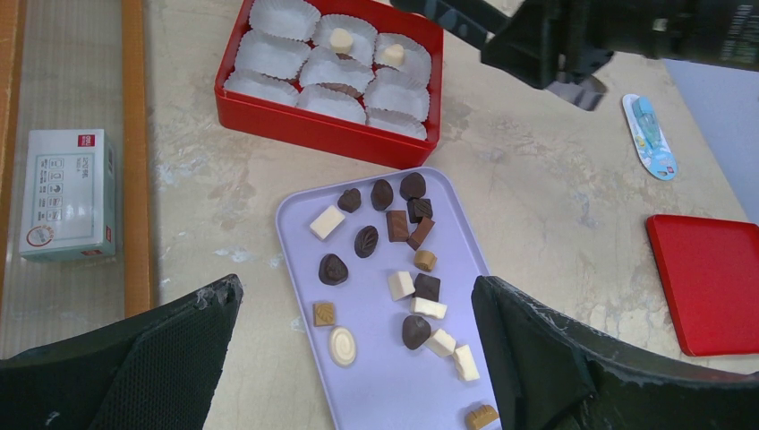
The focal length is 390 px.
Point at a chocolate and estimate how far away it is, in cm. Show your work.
Location: (333, 269)
Edge pixels: (333, 253), (333, 285)
Span in the image = 285 - 253 = 32 px
Physical span: about 3.2 cm
Depth = focal length * physical span / span in the image = 390 * 3.2 / 32 = 39.0 cm
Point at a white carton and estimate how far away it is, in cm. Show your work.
Location: (70, 185)
Edge pixels: (67, 130), (67, 259)
Span in the image = 259 - 130 = 129 px
Physical span: about 11.3 cm
Depth = focal length * physical span / span in the image = 390 * 11.3 / 129 = 34.2 cm
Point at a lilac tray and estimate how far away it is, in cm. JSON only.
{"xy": [399, 390], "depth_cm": 38.4}
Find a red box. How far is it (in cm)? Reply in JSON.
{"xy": [260, 116], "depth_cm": 41.1}
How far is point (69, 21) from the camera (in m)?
0.426
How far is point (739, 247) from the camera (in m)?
0.612
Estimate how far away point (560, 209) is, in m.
0.537
